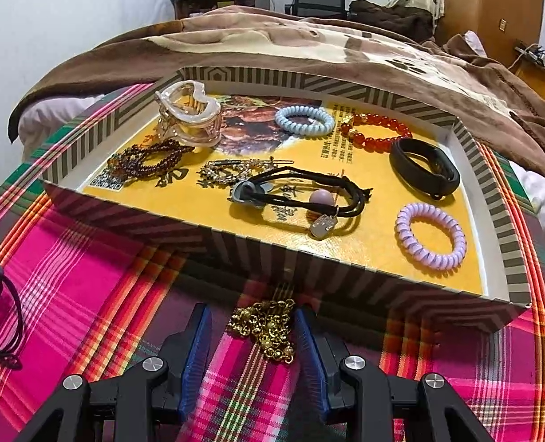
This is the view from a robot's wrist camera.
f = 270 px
Range to the point at 113,277?
Answer: Around 0.134 metres.
Is the point at 67,57 less than 2 metres away from where the picture was taken?
Answer: Yes.
The point at 146,157 farther than the point at 90,430 by?
Answer: 0.156 metres more distance.
depth of the point at 309,188
Answer: Estimated at 0.182 metres.
Check if the point at 145,377 is closer to camera than the point at 187,69.
Answer: Yes.
